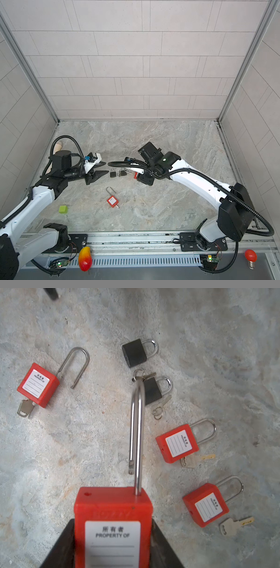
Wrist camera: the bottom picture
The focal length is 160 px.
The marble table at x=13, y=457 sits 0.202 m from the camera.
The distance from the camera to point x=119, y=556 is 0.072 m.
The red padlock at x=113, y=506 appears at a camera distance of 0.070 m.
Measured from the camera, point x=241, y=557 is 0.261 m away.
